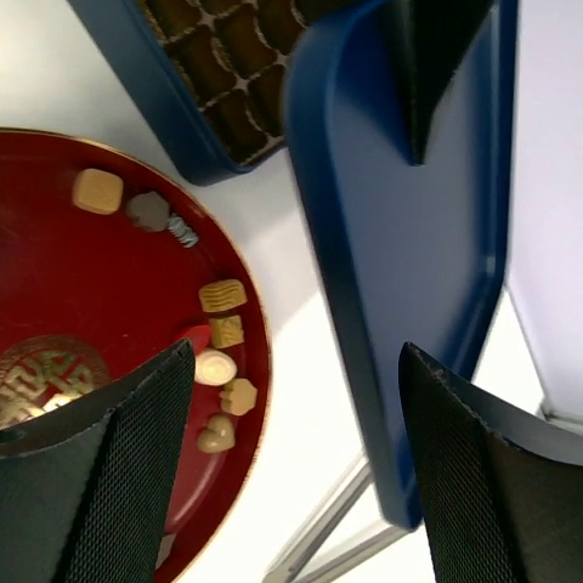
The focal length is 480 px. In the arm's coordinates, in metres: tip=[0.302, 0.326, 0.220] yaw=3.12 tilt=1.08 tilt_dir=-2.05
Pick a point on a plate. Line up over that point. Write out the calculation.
Plate: at (89, 292)
Where the gripper would land: (294, 348)
Error right in the picture ~ -0.005 m
Error up in the picture ~ 0.022 m
Picture right, in the arm's axes = (cos(yaw), sin(yaw)) = (cos(3.12), sin(3.12)) = (-1.000, 0.022)
Picture up, in the arm's axes = (-sin(yaw), cos(yaw)) = (-0.022, -1.000)
Move = error right * picture right + error up * picture up = -0.005 * (-1.000, 0.022) + 0.022 * (-0.022, -1.000) = (0.005, -0.022) m
Target = tip + move = (0.302, 0.326) + (0.005, -0.022) = (0.307, 0.304) m
Distance to move = sqrt(0.005**2 + (-0.022)**2) = 0.023 m
Lined up before moving (within 0.02 m)? 0.023 >= 0.02, so no
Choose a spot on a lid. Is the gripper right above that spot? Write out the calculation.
Lid: at (411, 237)
Where the gripper would land: (294, 348)
Error right in the picture ~ 0.045 m
Error up in the picture ~ 0.038 m
Picture right, in the arm's axes = (cos(yaw), sin(yaw)) = (cos(3.12), sin(3.12)) = (-1.000, 0.022)
Picture up, in the arm's axes = (-sin(yaw), cos(yaw)) = (-0.022, -1.000)
Move = error right * picture right + error up * picture up = 0.045 * (-1.000, 0.022) + 0.038 * (-0.022, -1.000) = (-0.046, -0.037) m
Target = tip + move = (0.302, 0.326) + (-0.046, -0.037) = (0.256, 0.289) m
Distance to move = sqrt((-0.046)**2 + (-0.037)**2) = 0.059 m
Lined up (within 0.02 m)? 0.059 >= 0.02, so no
